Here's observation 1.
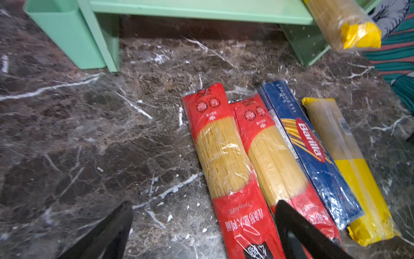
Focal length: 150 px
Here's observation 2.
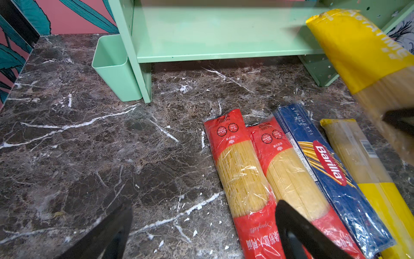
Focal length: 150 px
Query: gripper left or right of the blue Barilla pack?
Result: left
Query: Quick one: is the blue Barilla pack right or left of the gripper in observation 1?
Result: right
